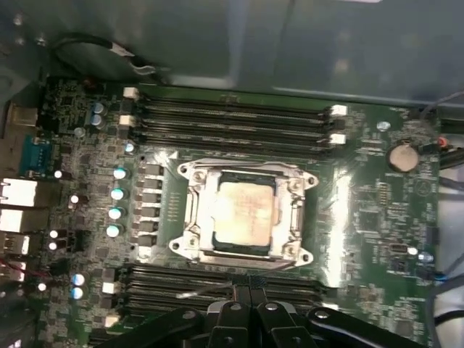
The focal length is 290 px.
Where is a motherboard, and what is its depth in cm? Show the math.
Location: (192, 188)
Edge pixels: (48, 212), (436, 238)
Apparent size = √((436 − 48)² + (238 − 212)²) = 389 px
Actual size ≈ 28.8 cm
Distance from the camera = focal length × actual size ÷ apparent size = 290 × 28.8 ÷ 389 = 21.5 cm
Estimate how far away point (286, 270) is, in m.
0.209
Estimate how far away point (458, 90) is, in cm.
19.0
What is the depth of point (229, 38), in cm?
15.5
